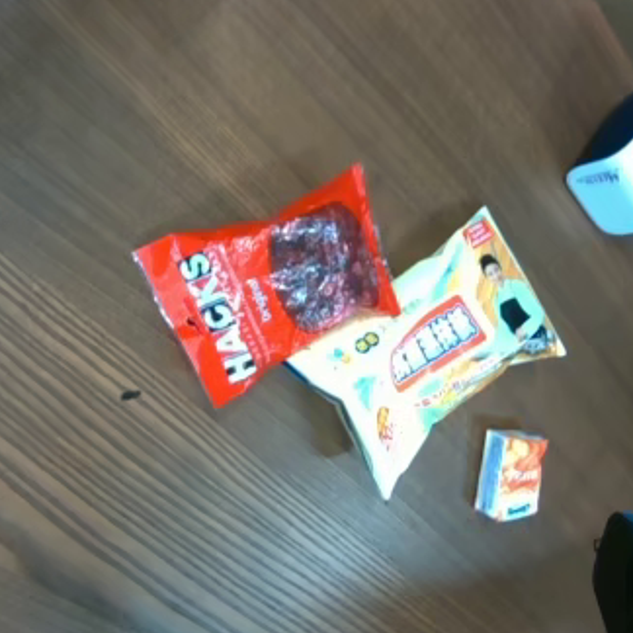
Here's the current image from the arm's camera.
Q1. Going straight to the red foil packet at <264, 282> from the yellow wipes pack, does the wrist move toward the image's left or right side?
A1. Left

Q2. To tow the yellow wipes pack over to the red foil packet at <264, 282>, which way should the robot drag it, left or right?
A2. Left

